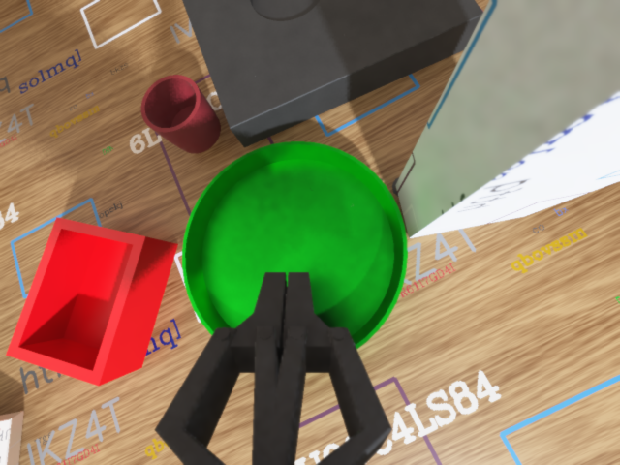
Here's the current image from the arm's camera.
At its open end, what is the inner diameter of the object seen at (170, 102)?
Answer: Roughly 1.3 in
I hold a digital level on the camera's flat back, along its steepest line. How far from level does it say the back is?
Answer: Roughly 13°
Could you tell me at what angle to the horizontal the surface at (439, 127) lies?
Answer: Roughly 90°
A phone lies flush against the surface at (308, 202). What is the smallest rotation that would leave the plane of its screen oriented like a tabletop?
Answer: Roughly 0°
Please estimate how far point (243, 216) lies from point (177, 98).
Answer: Roughly 3.7 in
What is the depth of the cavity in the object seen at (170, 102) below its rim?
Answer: Roughly 1.0 in
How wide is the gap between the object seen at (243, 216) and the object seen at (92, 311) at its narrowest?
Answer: Roughly 0.6 in
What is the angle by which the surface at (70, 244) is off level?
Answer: Roughly 90°
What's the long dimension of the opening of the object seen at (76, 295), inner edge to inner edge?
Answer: Roughly 2.7 in
